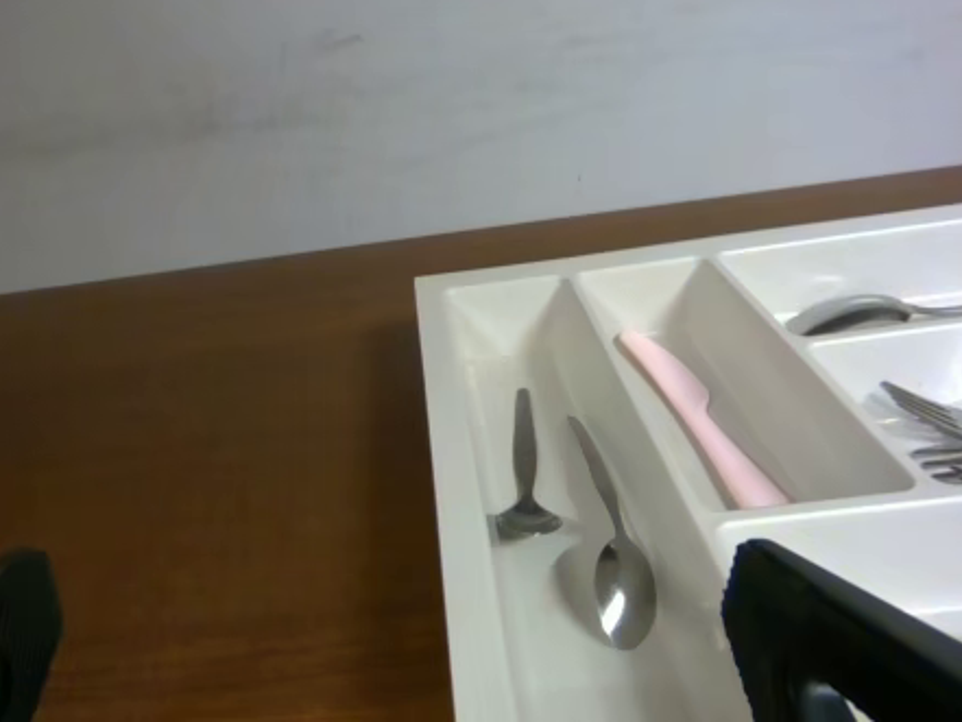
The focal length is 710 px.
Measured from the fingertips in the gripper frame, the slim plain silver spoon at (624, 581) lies 87 mm to the right, 131 mm down and 128 mm forward.
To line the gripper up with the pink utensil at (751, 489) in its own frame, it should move 153 mm to the right and 123 mm down.
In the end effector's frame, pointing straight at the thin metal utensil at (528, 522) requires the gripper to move down.
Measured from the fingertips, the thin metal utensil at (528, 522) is 230 mm away.
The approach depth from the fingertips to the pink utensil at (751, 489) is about 173 mm.
